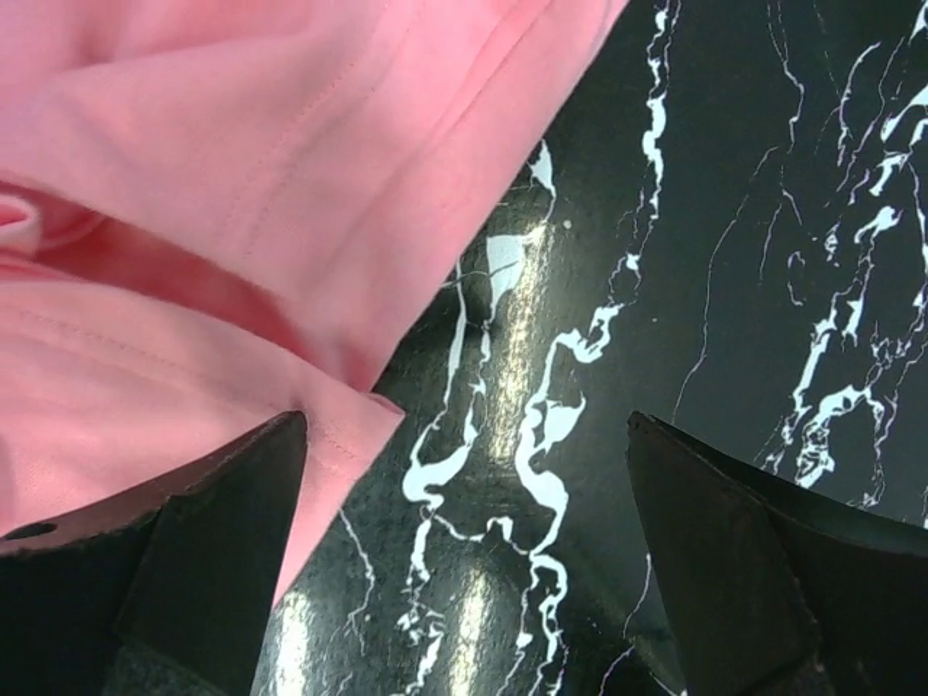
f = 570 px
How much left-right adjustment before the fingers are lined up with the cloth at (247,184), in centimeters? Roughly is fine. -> 4 cm to the left, more or less.
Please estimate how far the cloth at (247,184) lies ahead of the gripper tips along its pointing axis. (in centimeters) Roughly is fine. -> 2 cm forward.
